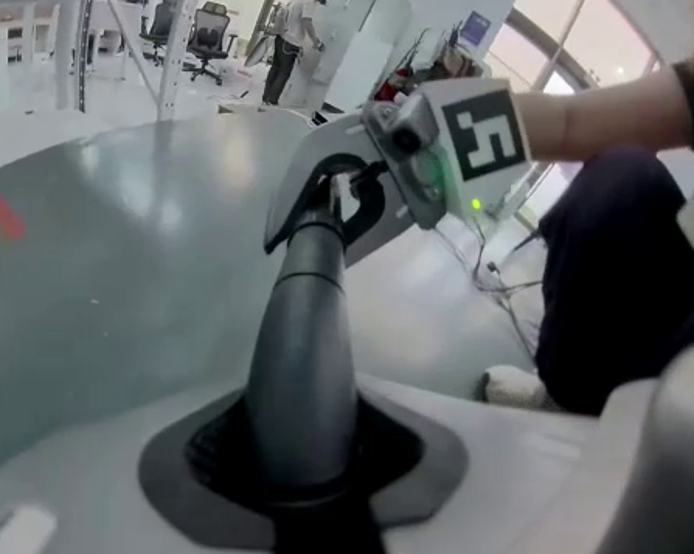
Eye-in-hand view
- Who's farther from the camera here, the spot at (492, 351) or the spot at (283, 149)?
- the spot at (283, 149)
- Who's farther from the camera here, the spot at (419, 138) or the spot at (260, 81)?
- the spot at (260, 81)
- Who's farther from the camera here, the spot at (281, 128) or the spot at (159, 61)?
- the spot at (159, 61)
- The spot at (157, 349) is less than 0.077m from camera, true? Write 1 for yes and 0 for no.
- 0
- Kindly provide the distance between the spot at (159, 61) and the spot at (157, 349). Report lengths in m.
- approximately 4.359m
